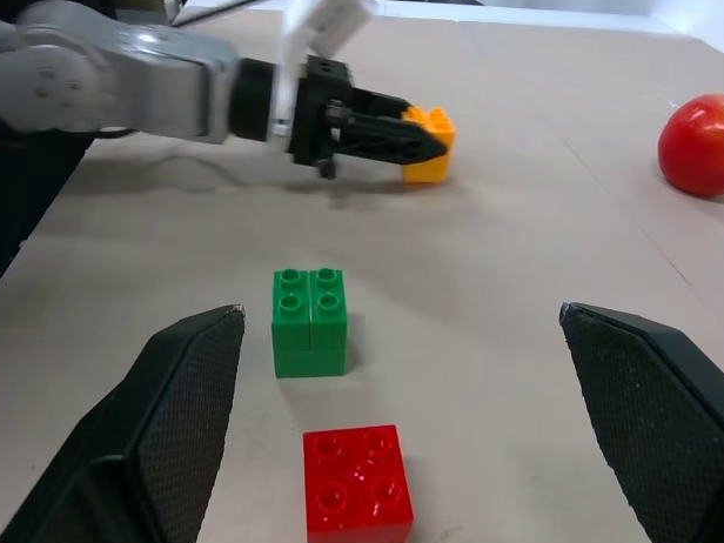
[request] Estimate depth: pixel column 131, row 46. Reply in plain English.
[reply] The range from the camera to pixel column 131, row 46 is 10.1 inches.
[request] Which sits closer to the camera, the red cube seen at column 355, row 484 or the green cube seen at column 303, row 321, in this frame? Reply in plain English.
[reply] Comparing the red cube seen at column 355, row 484 and the green cube seen at column 303, row 321, the smaller distance from the camera belongs to the red cube.
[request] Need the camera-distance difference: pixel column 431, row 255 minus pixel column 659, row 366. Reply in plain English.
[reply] The extra depth of pixel column 431, row 255 over pixel column 659, row 366 is 8.7 inches.
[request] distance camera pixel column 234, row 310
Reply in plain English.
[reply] The z-distance from the camera to pixel column 234, row 310 is 3.8 inches.
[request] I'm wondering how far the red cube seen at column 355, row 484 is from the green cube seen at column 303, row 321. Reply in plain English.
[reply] The actual distance between the green cube seen at column 303, row 321 and the red cube seen at column 355, row 484 is close to 2.7 inches.
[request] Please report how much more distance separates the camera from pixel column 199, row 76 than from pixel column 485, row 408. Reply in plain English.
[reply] The depth of pixel column 199, row 76 exceeds that of pixel column 485, row 408 by 2.0 inches.
